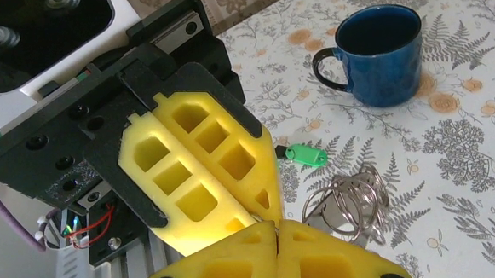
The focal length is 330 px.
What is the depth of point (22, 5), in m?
0.09
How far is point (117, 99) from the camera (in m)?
0.12
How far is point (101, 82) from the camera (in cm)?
11.9
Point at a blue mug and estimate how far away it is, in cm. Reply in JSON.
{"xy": [378, 41], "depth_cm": 40.0}
